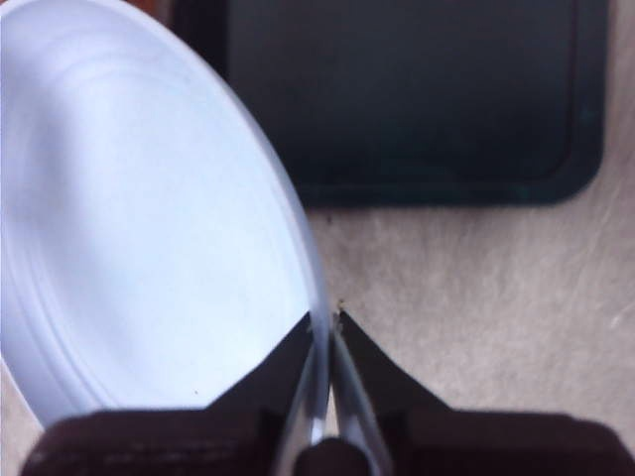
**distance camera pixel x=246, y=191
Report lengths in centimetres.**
about 14.0 centimetres

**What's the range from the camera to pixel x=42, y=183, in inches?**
about 7.5 inches

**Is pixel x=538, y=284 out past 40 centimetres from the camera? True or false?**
false

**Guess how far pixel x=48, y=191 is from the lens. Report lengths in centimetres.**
about 19.1 centimetres

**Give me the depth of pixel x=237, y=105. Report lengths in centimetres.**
about 11.6 centimetres

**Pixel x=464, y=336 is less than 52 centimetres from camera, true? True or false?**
true

